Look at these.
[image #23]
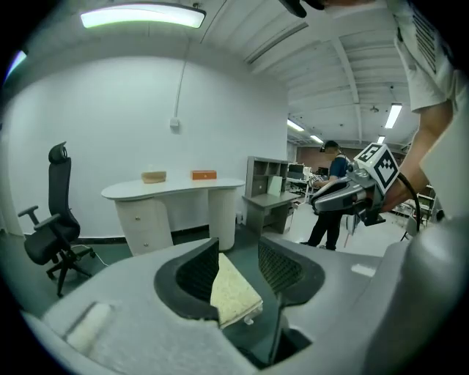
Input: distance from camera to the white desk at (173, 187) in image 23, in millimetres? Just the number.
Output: 742
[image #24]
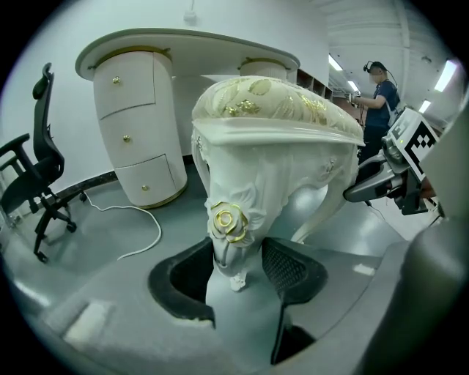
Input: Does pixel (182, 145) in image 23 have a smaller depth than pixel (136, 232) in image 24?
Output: No
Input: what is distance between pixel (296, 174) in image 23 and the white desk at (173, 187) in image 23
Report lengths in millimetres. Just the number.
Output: 4051
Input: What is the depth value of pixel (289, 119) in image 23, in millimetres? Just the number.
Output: 2582
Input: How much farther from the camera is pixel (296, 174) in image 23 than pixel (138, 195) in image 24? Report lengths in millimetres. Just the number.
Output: 3327
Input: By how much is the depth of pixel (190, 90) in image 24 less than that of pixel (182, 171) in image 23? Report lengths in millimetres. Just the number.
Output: 507
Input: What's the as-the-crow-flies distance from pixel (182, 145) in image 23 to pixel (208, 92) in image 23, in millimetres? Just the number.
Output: 755
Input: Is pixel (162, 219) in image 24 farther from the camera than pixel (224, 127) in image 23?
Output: No
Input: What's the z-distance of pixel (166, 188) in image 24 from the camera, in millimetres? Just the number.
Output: 512
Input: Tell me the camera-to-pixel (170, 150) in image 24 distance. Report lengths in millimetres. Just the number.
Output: 482
